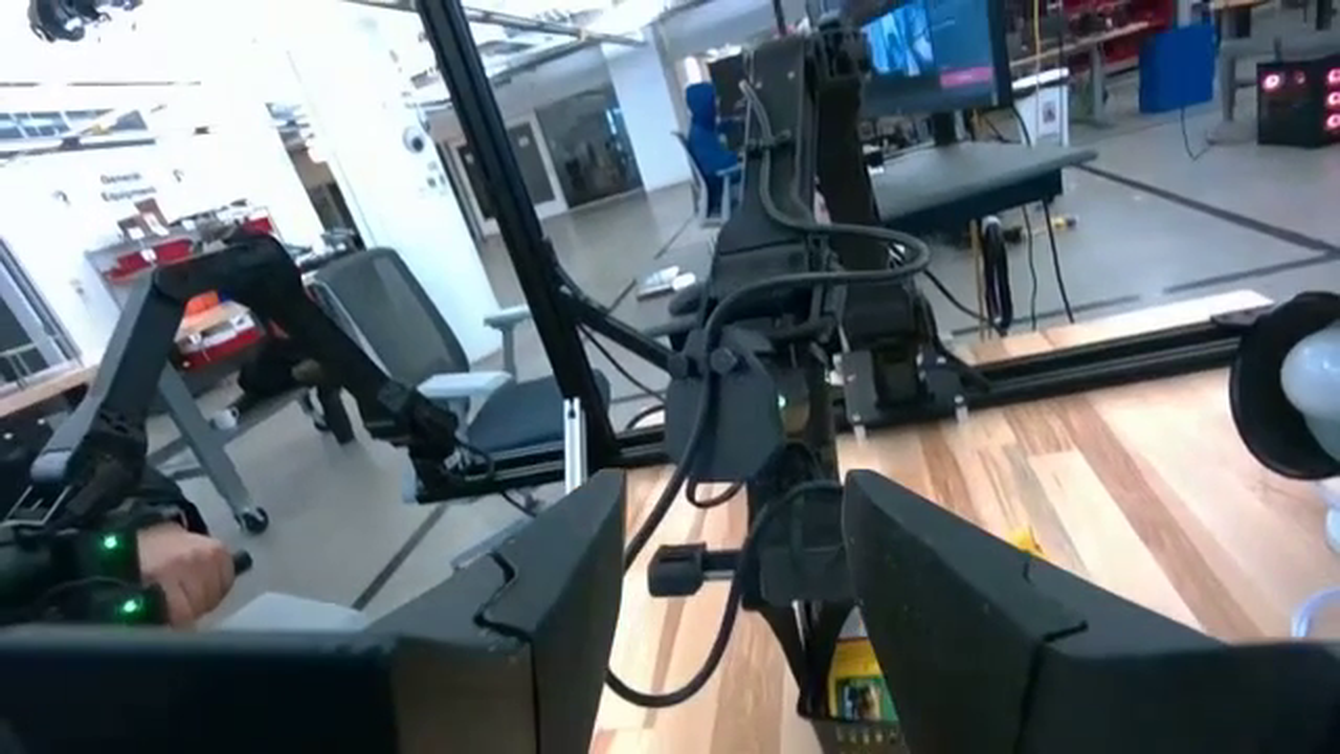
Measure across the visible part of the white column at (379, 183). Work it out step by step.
Actual span ≈ 59.3 cm
Edges: (344, 198), (439, 158)
Apparent span = √((439 − 344)² + (198 − 158)²) = 103 px
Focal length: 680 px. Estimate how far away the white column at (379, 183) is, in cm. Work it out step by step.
Distance from the camera = focal length × actual span ÷ apparent span = 680 × 59.3 ÷ 103 = 391.5 cm
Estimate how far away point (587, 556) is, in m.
0.077
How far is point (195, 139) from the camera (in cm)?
469.8
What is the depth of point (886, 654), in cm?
9.0
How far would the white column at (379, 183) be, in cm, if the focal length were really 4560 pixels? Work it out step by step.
Distance from the camera = focal length × actual span ÷ apparent span = 4560 × 59.3 ÷ 103 = 2625.3 cm
